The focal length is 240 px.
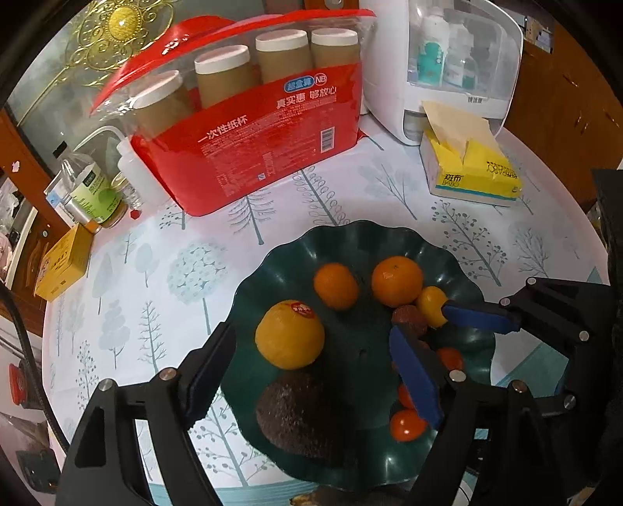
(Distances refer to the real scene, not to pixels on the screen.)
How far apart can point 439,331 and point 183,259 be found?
295 millimetres

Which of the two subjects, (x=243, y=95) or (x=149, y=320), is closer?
(x=243, y=95)

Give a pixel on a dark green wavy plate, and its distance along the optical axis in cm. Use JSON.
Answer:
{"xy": [351, 241], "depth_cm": 23.3}

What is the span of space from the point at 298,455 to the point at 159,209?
0.384 metres

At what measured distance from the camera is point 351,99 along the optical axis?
24.7 cm

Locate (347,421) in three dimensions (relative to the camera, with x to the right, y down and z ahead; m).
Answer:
(0.031, 0.131, 0.166)

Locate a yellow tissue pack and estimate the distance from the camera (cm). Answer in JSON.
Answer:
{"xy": [471, 171], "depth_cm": 22.5}

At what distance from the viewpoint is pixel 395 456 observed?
13.8 centimetres

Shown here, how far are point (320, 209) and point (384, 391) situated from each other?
0.680ft

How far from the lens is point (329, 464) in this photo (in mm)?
140

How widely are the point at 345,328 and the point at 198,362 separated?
14.8 centimetres

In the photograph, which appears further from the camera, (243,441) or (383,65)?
(383,65)

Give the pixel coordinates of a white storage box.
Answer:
[448, 66]

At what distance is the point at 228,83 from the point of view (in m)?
0.168

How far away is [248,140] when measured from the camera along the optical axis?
231mm

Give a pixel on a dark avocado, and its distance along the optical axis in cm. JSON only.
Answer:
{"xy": [300, 413], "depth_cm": 12.8}

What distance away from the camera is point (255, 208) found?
11.57 inches

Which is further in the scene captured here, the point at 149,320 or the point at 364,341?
the point at 149,320

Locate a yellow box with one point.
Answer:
(64, 265)

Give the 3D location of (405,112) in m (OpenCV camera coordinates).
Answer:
(0.132, -0.210, 0.265)

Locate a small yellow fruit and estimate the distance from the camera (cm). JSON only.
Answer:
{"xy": [432, 308], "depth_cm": 17.8}

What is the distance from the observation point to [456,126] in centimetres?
22.0

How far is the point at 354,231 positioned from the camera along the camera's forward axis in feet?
0.761
